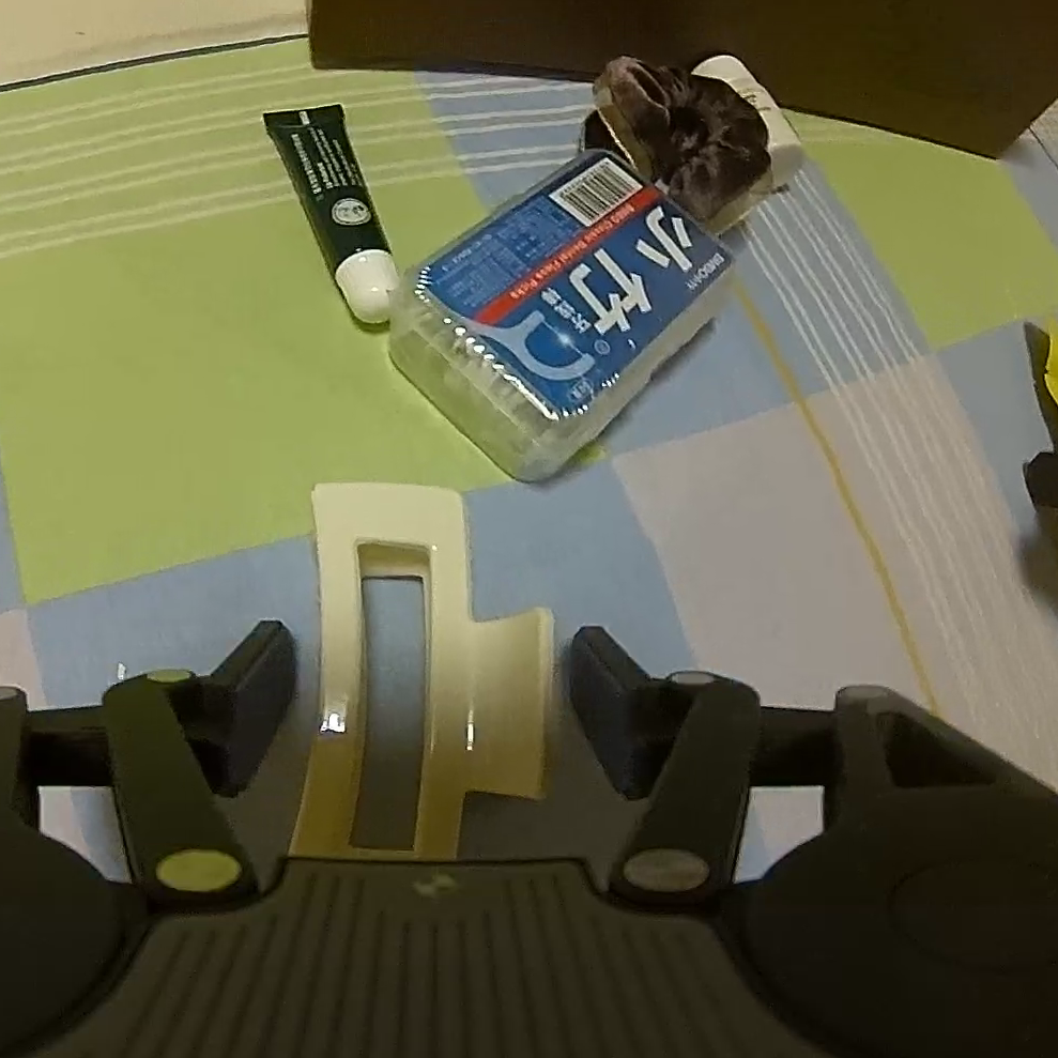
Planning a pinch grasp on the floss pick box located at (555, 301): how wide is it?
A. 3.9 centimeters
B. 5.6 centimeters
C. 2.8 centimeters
B
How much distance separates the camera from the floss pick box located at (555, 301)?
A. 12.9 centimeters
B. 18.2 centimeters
B
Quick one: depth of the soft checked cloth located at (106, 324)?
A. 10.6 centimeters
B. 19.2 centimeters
B
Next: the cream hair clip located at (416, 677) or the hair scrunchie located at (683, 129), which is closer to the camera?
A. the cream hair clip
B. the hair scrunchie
A
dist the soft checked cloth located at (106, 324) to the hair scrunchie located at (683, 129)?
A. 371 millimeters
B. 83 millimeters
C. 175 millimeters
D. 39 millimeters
C
